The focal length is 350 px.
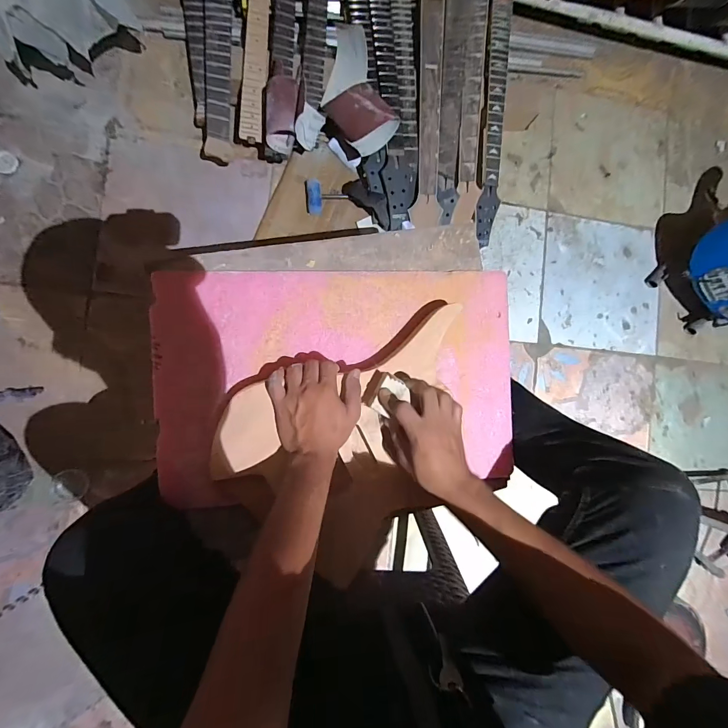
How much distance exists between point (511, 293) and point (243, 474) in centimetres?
87.7

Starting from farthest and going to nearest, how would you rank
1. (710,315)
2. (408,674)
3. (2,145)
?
(710,315), (2,145), (408,674)

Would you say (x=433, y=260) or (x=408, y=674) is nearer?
(x=408, y=674)

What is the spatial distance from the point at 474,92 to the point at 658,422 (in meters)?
1.09

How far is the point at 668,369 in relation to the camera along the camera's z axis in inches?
41.58

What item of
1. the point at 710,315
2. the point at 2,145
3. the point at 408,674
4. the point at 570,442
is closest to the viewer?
the point at 408,674

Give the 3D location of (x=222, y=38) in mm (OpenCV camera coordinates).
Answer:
(-334, -771, 796)

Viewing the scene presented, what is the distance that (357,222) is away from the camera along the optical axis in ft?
3.03

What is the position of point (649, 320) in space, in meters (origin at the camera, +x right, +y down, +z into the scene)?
(0.878, -0.138, 1.051)

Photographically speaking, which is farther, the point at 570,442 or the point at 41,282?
the point at 41,282

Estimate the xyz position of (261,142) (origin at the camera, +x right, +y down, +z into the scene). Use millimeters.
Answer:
(-248, -543, 833)

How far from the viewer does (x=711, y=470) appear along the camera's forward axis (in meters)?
1.07

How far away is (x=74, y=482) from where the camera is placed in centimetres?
88.2

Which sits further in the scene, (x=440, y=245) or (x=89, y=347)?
(x=89, y=347)

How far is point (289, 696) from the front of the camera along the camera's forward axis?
284 mm

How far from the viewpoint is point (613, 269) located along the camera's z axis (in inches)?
40.57

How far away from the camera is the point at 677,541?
0.39 meters

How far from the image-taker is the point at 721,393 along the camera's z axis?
1084 mm

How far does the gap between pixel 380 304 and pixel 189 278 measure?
0.28 meters

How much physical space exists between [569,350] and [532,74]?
32.36 inches

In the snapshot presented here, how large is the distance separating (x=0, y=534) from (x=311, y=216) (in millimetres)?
1048

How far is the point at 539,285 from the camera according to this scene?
1.00 m

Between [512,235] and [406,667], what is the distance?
100.1 cm
